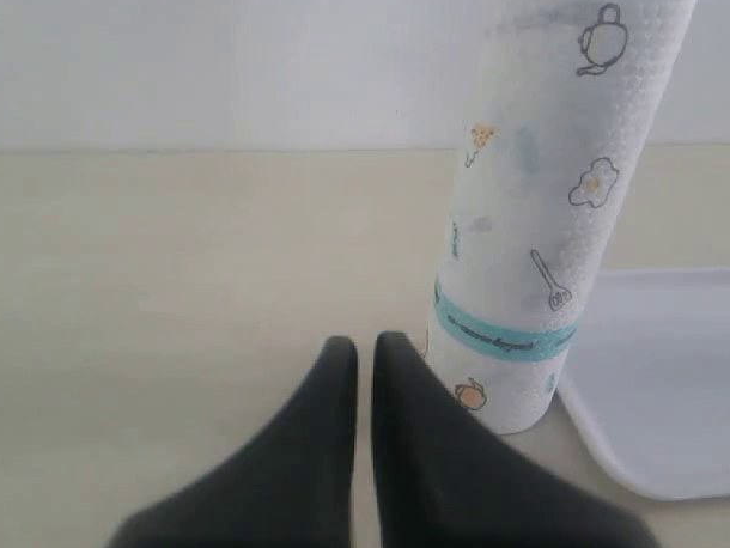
Find the distance between pixel x=663, y=31 and the camera.
0.218 meters.
From the camera's point of view, is the roll at x=547, y=214 more than 0.2 meters away?
Yes.
From this vantage point, how far off is pixel x=604, y=475?
The depth is 0.330 meters.
Estimate the true distance between the roll at x=547, y=214 and pixel x=391, y=235.
About 0.277 meters, straight-line.
For this image, determine the depth of pixel x=24, y=211.
Estimated at 0.543 meters.
